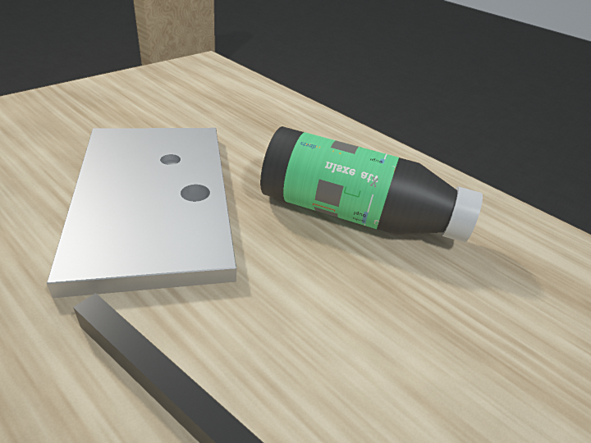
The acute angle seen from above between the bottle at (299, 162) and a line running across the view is 20°.
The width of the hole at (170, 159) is 13 mm.
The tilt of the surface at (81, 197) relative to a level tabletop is 0°.
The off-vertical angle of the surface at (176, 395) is 90°.
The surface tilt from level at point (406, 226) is 77°.
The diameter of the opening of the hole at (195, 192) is 17 mm.
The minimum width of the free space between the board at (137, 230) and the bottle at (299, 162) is 21 mm.
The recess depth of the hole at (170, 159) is 4 mm.
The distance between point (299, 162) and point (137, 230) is 96 mm.
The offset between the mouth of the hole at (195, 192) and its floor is 9 mm.
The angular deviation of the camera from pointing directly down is 50°.
